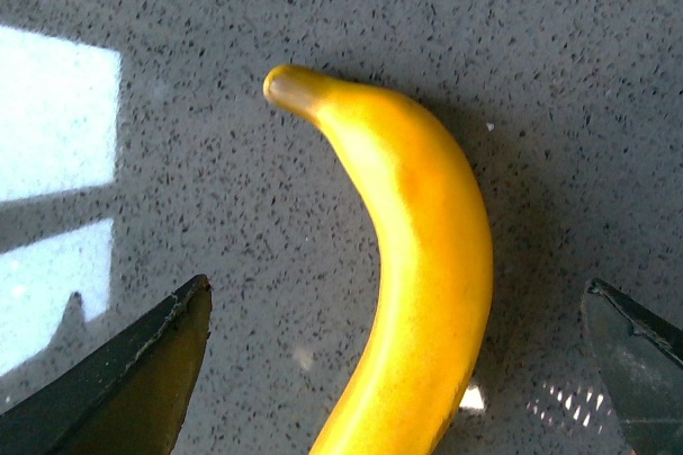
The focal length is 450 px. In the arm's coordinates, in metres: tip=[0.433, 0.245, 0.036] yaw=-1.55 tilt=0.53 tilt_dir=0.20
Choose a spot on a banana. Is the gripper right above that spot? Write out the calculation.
Banana: pixel (409, 170)
Going straight down, the gripper lands at: (398, 258)
Gap right in the image: about 0.003 m
Gap up in the image: about 0.029 m
Image right, in the arm's axes = (cos(yaw), sin(yaw)) = (cos(-1.55), sin(-1.55)) = (0.021, -1.000)
Image up, in the arm's axes = (-sin(yaw), cos(yaw)) = (1.000, 0.021)
Move = gap right * image right + gap up * image up = 0.003 * (0.021, -1.000) + 0.029 * (1.000, 0.021) = (0.029, -0.002) m
Target = tip + move = (0.433, 0.245) + (0.029, -0.002) = (0.462, 0.243) m
Distance to move = sqrt(0.029^2 + (-0.002)^2) = 0.029 m
Lined up (within 0.02 m)? 0.029 >= 0.02, so no
